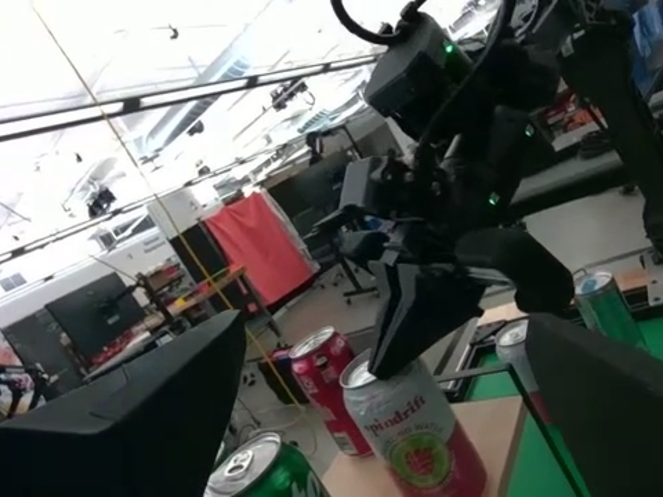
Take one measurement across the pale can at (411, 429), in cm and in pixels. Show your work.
True size ≈ 6.2 cm
Opposite edges: (374, 453), (449, 406)
Size in pixels = √((449 − 374)² + (453 − 406)²) = 89 px
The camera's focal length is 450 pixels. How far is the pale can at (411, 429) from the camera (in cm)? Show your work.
Distance from the camera = focal length × true size / size in pixels = 450 × 6.2 / 89 = 31.3 cm
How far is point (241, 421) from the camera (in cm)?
342.3
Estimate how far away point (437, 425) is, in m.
0.305
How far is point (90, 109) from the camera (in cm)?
275.9
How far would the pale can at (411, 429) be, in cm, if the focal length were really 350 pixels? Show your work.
Distance from the camera = focal length × true size / size in pixels = 350 × 6.2 / 89 = 24.4 cm
